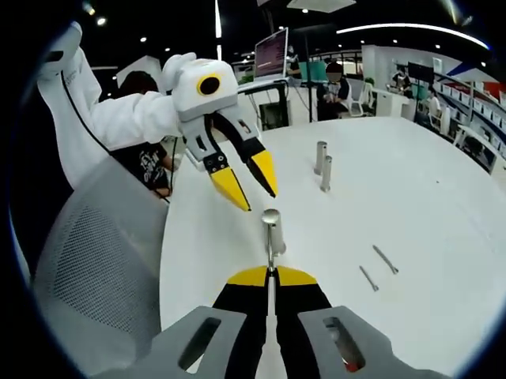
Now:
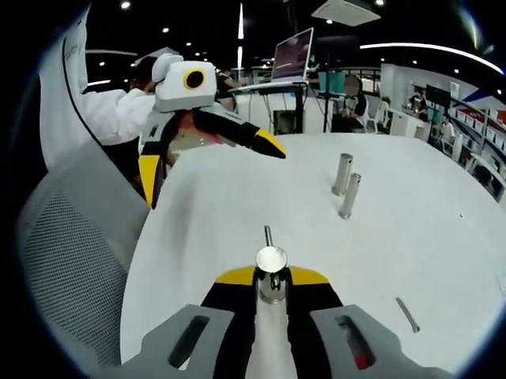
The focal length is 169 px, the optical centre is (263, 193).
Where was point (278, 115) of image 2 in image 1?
[264, 108]
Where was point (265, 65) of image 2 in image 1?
[245, 59]
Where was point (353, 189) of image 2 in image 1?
[327, 168]
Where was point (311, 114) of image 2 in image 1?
[295, 103]
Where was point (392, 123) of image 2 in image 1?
[377, 103]
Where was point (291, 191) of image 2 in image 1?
[281, 176]
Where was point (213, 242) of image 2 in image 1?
[226, 221]
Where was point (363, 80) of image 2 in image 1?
[345, 63]
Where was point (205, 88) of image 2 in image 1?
moved
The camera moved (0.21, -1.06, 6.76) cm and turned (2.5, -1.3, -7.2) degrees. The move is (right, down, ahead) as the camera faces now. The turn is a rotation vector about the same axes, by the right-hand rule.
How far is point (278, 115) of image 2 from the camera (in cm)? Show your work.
Match in image 1: (264, 108)
Lens distortion: too large to triangulate
Depth by eye ≈ 218.4 cm
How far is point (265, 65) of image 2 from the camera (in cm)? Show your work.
Match in image 1: (245, 59)
Lens distortion: too large to triangulate
Depth by eye ≈ 387.7 cm
